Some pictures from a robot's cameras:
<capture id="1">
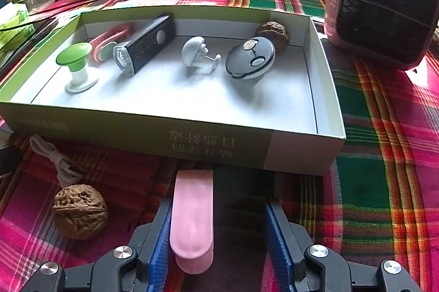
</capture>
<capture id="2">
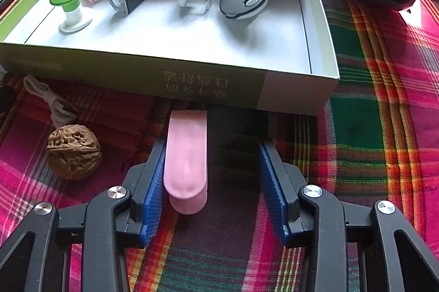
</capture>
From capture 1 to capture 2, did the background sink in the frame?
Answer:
No.
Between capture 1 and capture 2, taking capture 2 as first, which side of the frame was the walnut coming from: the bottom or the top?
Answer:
The top.
